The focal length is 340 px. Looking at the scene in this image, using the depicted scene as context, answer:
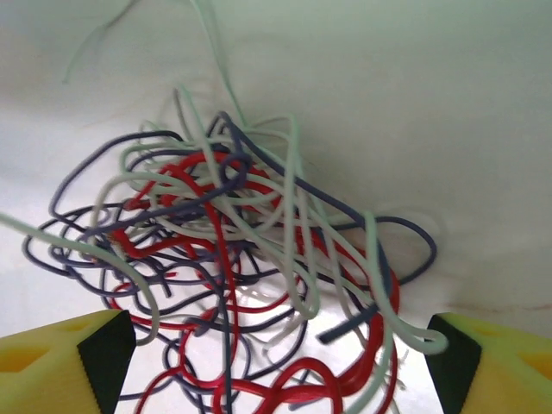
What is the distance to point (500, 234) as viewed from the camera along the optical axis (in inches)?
3.70

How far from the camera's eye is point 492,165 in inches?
3.64

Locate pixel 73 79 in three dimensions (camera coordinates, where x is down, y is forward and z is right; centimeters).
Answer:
(-5.9, 15.5, -9.3)

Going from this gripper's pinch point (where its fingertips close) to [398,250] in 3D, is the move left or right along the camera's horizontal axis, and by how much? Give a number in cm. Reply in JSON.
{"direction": "right", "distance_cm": 3.8}

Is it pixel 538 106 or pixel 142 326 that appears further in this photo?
pixel 142 326

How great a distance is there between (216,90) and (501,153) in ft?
0.310

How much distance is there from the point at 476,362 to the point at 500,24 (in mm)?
84

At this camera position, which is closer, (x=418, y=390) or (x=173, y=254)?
(x=418, y=390)

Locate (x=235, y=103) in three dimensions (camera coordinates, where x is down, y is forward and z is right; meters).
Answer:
(-0.037, 0.122, -0.014)

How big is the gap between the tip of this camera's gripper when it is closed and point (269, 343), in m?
0.040

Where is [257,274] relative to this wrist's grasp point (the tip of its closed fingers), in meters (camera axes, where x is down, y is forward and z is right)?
(-0.009, 0.032, -0.008)

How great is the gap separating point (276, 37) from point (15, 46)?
0.145 metres

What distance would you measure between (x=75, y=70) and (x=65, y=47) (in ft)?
0.040

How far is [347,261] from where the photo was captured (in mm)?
108

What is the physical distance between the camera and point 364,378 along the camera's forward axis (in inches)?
3.33

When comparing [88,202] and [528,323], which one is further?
[88,202]

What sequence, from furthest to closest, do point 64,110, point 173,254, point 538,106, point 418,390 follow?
point 64,110 > point 173,254 > point 418,390 > point 538,106

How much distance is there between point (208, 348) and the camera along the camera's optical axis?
14.3 cm

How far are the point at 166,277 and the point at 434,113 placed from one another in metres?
0.116

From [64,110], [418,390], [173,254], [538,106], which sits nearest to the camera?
[538,106]

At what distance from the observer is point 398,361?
0.362ft

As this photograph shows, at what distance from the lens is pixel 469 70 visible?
9.2cm

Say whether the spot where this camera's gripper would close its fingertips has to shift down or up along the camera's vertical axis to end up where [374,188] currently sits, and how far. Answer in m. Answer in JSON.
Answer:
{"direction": "up", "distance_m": 0.039}

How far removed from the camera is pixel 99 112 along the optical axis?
151 millimetres

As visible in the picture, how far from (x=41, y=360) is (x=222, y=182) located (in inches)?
2.15

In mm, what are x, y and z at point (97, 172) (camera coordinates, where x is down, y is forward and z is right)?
(-16, 157, -82)

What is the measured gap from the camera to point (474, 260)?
9.7 cm
